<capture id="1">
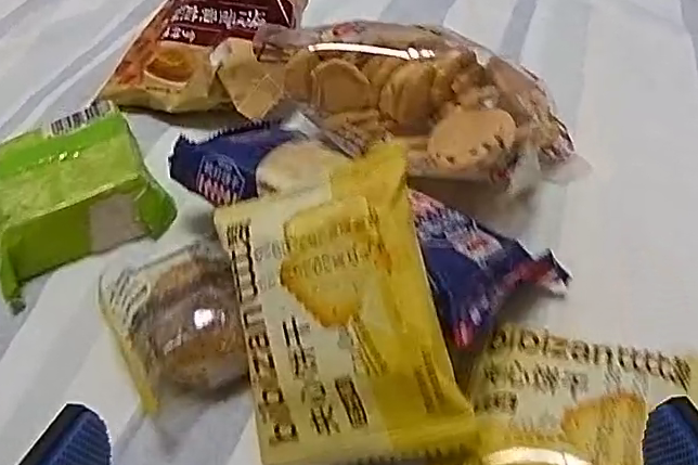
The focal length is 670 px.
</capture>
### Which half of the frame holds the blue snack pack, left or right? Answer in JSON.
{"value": "right"}

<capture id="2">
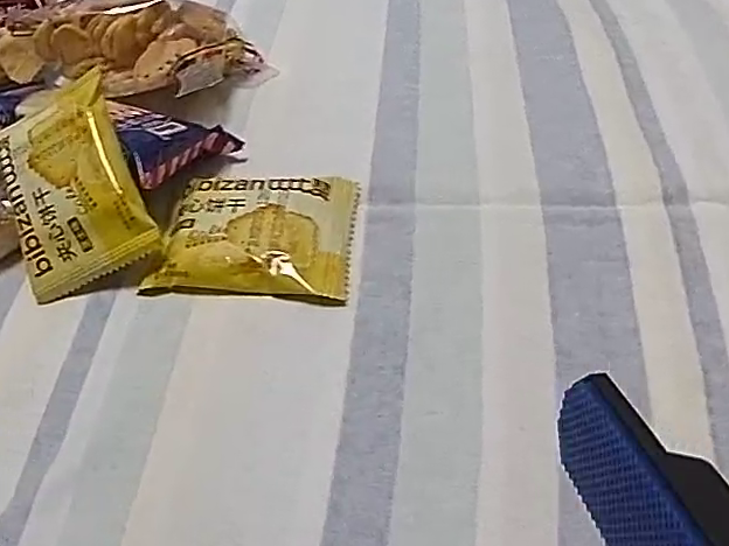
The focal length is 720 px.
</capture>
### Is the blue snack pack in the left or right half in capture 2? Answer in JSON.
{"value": "left"}

